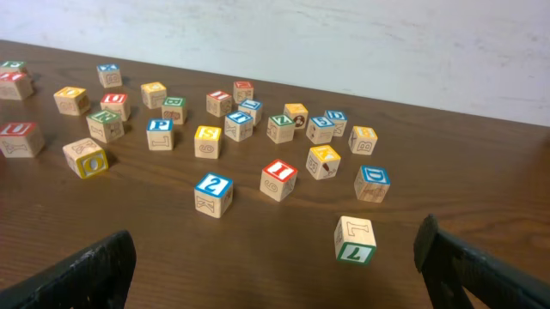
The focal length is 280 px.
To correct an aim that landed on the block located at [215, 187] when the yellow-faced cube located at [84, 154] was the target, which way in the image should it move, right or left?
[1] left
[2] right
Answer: 1
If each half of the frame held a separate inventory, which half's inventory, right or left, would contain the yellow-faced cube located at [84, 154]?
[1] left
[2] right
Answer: 1
